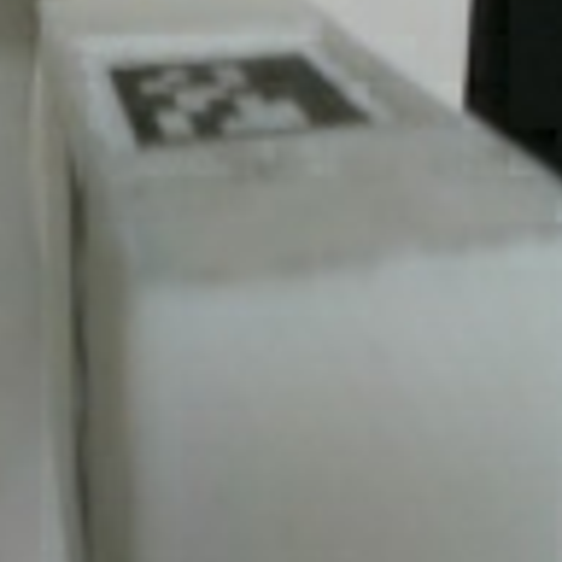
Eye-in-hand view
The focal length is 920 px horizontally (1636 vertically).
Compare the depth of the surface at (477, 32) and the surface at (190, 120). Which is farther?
The surface at (477, 32).
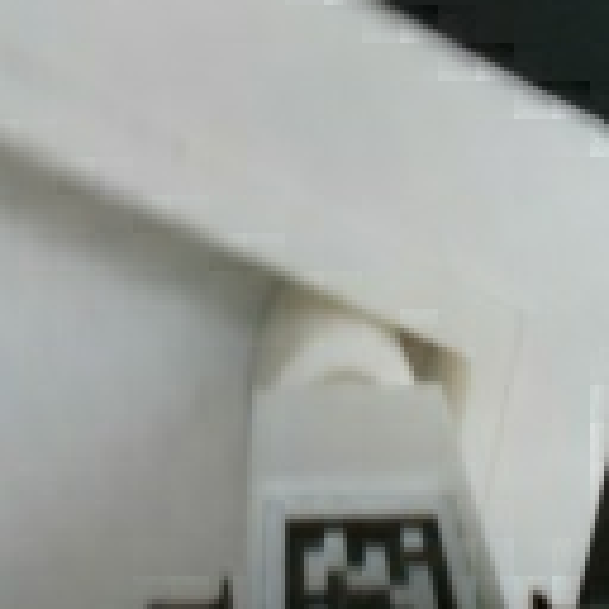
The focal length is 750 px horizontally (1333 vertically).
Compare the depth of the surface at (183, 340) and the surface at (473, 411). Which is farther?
The surface at (183, 340).
